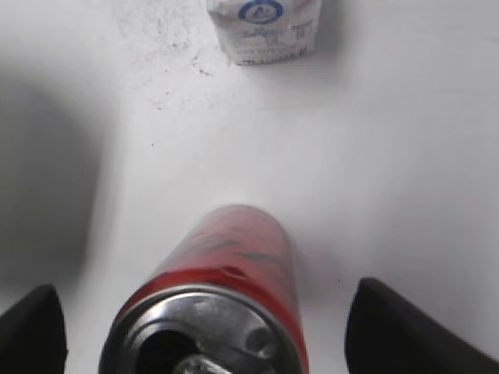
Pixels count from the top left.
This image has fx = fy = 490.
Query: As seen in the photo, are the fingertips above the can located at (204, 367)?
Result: yes
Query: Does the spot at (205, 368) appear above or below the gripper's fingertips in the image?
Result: below
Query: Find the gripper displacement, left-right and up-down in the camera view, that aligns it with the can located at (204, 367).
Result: 0.1 centimeters left, 1.0 centimeters down
